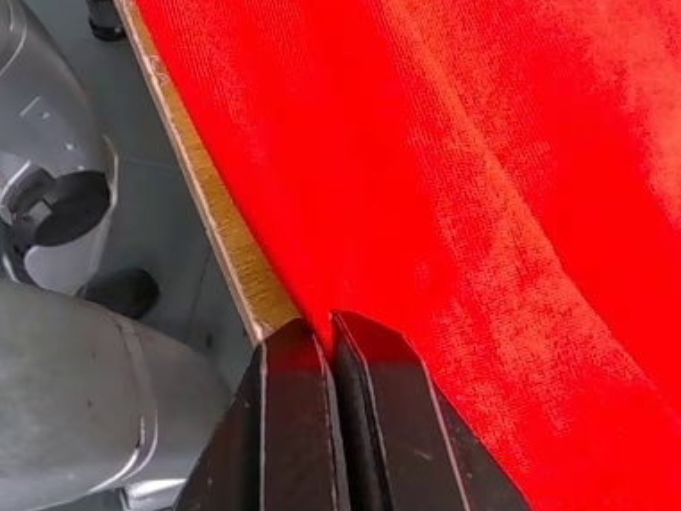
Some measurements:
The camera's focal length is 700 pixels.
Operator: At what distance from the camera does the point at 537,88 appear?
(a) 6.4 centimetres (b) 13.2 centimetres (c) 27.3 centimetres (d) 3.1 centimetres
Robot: b
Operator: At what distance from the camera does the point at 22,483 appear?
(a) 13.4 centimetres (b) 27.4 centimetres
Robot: b
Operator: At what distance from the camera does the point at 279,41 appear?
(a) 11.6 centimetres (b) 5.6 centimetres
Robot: a
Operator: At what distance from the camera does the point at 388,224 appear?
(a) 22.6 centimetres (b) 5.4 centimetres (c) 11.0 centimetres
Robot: c
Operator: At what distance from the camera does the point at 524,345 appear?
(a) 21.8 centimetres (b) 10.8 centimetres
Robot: b
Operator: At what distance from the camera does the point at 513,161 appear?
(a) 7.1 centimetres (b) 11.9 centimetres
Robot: b
